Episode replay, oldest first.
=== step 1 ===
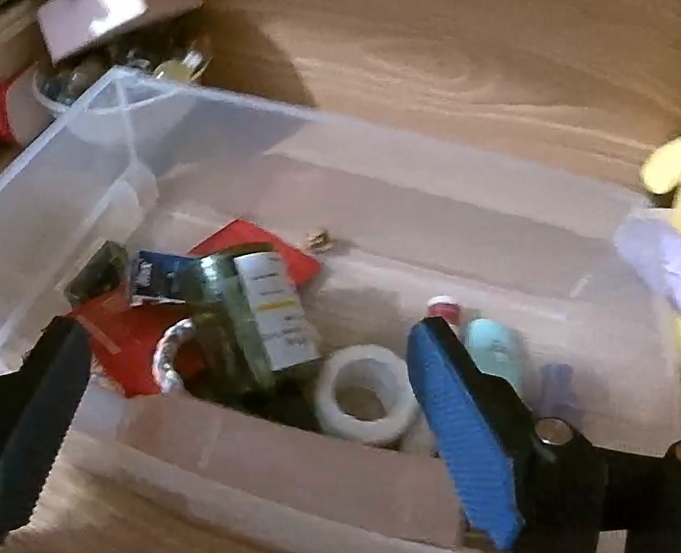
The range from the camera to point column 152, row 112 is 23 centimetres.
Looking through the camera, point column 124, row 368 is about 18 centimetres away.
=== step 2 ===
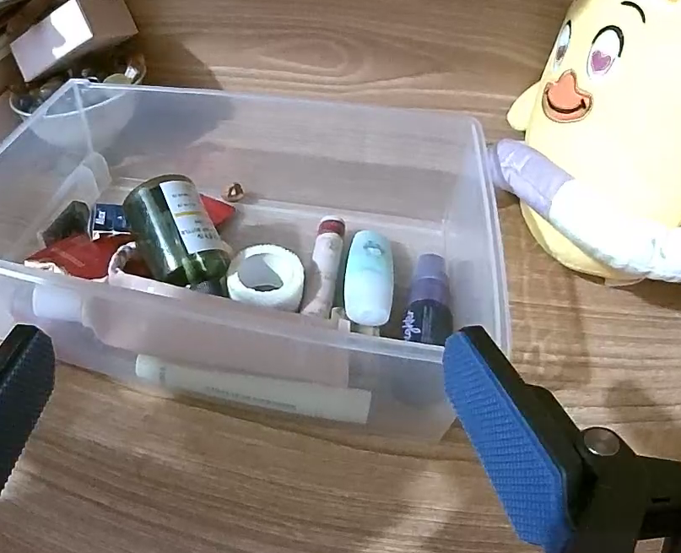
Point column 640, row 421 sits 24 centimetres from the camera.
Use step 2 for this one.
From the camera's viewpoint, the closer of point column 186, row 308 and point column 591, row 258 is point column 186, row 308.
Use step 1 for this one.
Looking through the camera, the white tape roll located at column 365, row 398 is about 20 centimetres away.
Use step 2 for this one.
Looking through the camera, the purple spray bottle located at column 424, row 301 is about 25 centimetres away.
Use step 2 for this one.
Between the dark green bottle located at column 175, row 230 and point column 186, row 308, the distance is 7 centimetres.
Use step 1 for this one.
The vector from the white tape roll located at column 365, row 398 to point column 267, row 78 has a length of 22 centimetres.
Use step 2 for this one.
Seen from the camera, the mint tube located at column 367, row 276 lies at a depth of 26 centimetres.
